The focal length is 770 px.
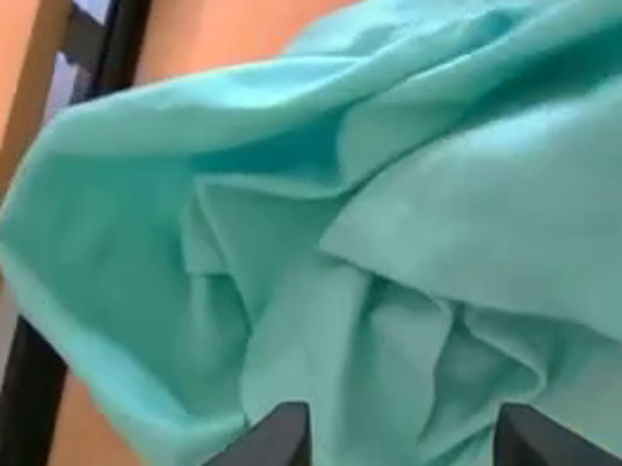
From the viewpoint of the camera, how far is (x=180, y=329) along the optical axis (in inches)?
11.84

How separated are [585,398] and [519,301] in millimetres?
51

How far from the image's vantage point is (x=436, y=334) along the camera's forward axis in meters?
0.236

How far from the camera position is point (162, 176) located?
30.2cm

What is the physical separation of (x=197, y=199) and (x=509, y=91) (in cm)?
12.0

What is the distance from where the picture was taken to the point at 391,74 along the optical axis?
0.263 meters

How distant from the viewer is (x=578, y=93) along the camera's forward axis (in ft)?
0.785

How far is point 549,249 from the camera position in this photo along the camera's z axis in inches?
8.54

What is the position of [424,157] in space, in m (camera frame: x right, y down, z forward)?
(0.035, -0.023, 0.242)

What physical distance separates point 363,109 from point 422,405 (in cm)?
10.1

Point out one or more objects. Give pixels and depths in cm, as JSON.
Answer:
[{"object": "cloth", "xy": [512, 240], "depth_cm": 22.0}]

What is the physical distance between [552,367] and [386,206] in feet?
0.245

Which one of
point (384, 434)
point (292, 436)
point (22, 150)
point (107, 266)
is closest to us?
point (292, 436)

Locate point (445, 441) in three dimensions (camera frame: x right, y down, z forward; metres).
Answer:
(0.043, 0.066, 0.235)

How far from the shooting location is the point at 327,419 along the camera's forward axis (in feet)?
0.753

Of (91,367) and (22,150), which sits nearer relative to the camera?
(91,367)

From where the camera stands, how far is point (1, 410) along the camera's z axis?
1.372 feet

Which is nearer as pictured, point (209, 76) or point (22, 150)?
point (209, 76)
